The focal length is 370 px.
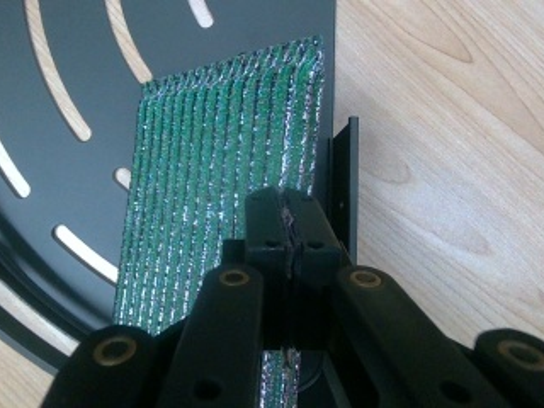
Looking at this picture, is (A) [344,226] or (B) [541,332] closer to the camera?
(A) [344,226]

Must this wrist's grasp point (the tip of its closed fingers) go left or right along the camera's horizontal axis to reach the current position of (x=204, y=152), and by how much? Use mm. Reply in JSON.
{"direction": "left", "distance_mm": 25}

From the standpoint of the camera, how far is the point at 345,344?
2.75 inches

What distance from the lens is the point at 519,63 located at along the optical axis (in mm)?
187

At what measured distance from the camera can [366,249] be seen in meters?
0.179

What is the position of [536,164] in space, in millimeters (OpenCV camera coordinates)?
(125, -19, 186)

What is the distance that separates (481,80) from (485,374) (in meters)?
0.168

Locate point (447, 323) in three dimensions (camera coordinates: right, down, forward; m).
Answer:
(0.082, 0.056, 0.180)

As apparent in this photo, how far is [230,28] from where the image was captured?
178 mm

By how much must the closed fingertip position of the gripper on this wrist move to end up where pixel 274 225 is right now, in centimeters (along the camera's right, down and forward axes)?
(0.1, -0.1, -2.3)

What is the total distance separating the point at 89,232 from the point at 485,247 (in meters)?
0.188

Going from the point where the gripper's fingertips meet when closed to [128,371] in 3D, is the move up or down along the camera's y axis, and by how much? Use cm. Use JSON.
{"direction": "down", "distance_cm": 1.8}

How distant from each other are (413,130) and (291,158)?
0.093 meters

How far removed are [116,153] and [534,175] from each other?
200 mm

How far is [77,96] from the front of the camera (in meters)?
0.172

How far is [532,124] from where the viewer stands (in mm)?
187

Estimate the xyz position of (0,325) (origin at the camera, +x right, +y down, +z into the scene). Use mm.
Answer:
(-103, 46, 131)

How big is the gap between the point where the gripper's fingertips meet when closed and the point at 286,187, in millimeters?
13

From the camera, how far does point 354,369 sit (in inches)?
2.60

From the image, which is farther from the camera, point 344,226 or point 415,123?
point 415,123

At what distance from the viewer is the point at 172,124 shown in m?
0.158

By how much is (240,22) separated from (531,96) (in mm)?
144

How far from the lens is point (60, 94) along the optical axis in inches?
6.73

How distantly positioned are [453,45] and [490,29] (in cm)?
2.0

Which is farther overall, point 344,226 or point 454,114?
point 454,114
